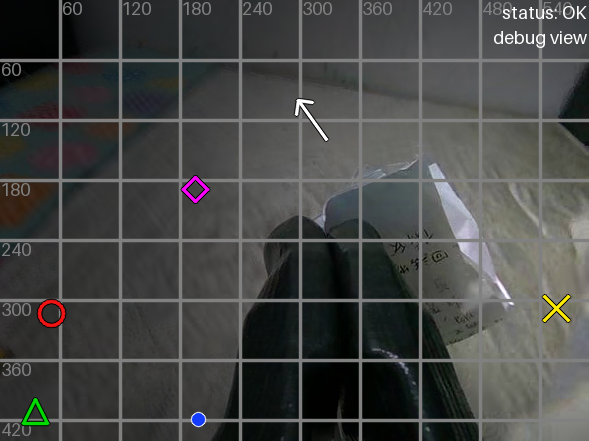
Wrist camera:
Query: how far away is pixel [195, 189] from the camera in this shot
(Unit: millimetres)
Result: 747
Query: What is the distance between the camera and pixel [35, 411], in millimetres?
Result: 405
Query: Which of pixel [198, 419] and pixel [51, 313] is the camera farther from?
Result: pixel [51, 313]
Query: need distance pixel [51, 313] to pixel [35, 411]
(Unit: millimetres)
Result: 132
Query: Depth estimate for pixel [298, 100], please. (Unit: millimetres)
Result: 1171
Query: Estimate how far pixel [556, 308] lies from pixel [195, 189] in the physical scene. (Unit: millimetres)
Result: 664
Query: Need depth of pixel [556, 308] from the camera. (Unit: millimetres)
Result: 600
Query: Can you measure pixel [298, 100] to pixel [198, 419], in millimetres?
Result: 967
